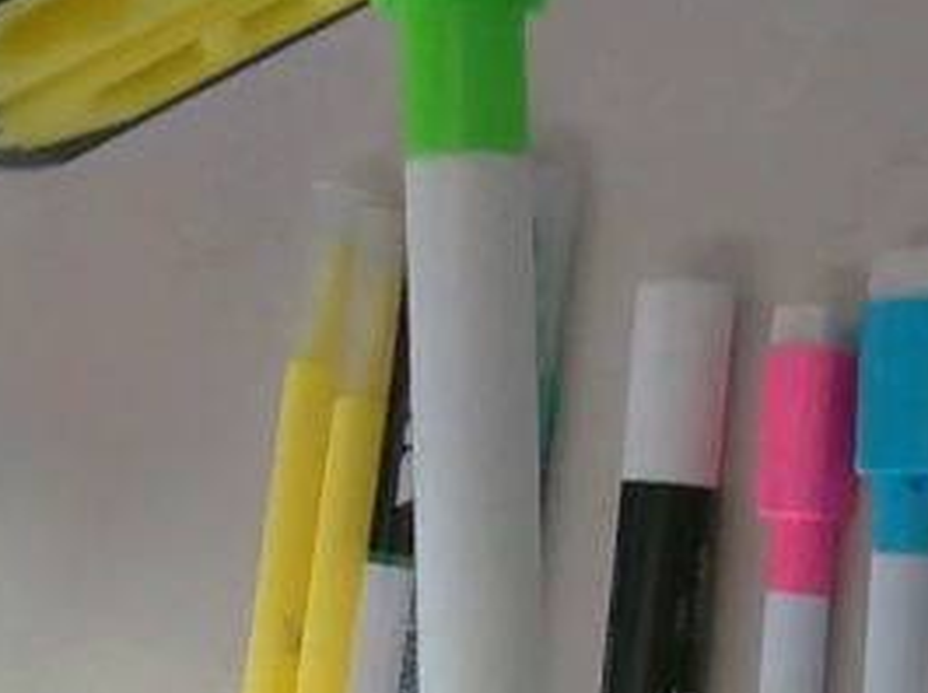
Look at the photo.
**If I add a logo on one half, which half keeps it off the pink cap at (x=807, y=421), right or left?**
Left.

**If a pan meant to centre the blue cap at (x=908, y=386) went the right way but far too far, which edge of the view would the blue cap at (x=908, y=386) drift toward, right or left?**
Left.

